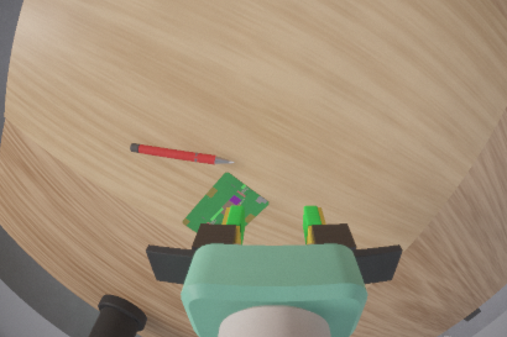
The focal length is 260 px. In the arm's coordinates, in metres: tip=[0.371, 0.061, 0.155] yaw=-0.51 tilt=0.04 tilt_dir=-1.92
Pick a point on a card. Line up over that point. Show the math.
Card: pixel (224, 198)
Where the gripper would land: (273, 168)
Error right in the picture ≈ -0.048 m
Error up in the picture ≈ -0.033 m
Picture right, in the arm's axes = (cos(yaw), sin(yaw)) = (cos(-0.51), sin(-0.51)) = (0.873, -0.488)
Picture up, in the arm's axes = (-sin(yaw), cos(yaw)) = (0.488, 0.873)
Move = error right · picture right + error up · picture up = -0.048 · (0.873, -0.488) + (-0.033) · (0.488, 0.873) = (-0.058, -0.005) m
Goal = tip + move = (0.371, 0.061) + (-0.058, -0.005) = (0.313, 0.056) m
Distance to move = √((-0.058)² + (-0.005)²) = 0.058 m
Lined up already (within 0.02 m)? 0.058 ≥ 0.02, so no
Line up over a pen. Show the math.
Pen: pixel (178, 154)
Where the gripper would land: (273, 168)
Error right in the picture ≈ -0.086 m
Error up in the picture ≈ 0.016 m
Picture right, in the arm's axes = (cos(yaw), sin(yaw)) = (cos(-0.51), sin(-0.51)) = (0.873, -0.488)
Picture up, in the arm's axes = (-sin(yaw), cos(yaw)) = (0.488, 0.873)
Move = error right · picture right + error up · picture up = -0.086 · (0.873, -0.488) + 0.016 · (0.488, 0.873) = (-0.067, 0.056) m
Goal = tip + move = (0.371, 0.061) + (-0.067, 0.056) = (0.304, 0.117) m
Distance to move = √((-0.067)² + 0.056²) = 0.087 m
Lined up already (within 0.02 m)? 0.087 ≥ 0.02, so no
